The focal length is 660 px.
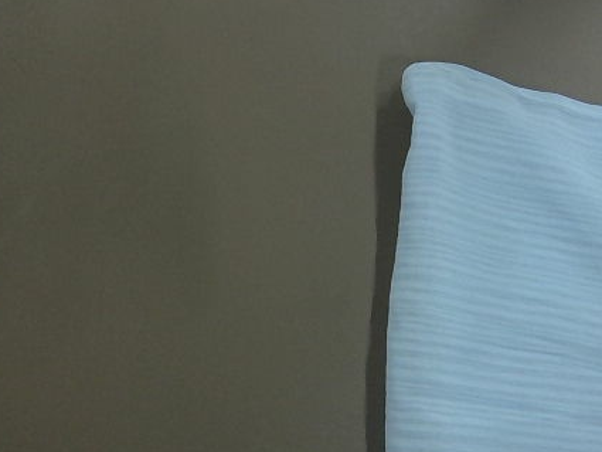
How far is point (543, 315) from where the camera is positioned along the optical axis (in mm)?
325

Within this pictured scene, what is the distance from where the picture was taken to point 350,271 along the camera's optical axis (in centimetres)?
31.0

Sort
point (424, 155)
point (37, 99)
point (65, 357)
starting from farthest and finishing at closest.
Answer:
point (424, 155) → point (37, 99) → point (65, 357)

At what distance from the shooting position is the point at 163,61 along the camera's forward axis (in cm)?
32.1

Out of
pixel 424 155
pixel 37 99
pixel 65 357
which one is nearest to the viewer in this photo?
pixel 65 357

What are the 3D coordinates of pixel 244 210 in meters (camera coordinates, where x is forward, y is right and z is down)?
(0.309, -0.026, -0.007)

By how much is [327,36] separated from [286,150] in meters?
0.069

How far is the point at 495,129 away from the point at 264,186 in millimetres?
128

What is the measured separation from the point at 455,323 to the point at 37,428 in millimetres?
187

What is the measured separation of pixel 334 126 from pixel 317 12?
2.59 inches

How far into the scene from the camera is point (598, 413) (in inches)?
12.48

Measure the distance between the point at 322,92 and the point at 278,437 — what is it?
16.5 cm

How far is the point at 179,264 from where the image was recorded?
0.974 feet

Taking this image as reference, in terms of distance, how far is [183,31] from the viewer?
0.327 m

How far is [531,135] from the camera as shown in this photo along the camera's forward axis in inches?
13.68

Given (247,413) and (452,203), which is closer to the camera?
(247,413)

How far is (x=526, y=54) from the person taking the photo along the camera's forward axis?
360 mm

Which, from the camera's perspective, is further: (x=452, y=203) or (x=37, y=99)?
(x=452, y=203)

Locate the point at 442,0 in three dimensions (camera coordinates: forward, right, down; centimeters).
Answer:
(35.9, 7.9, -12.5)

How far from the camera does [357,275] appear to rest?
1.019 ft

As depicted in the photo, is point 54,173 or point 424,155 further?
point 424,155

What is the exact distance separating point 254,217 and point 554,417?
0.171m

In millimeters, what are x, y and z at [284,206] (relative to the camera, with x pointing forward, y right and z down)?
(313, -8, -9)
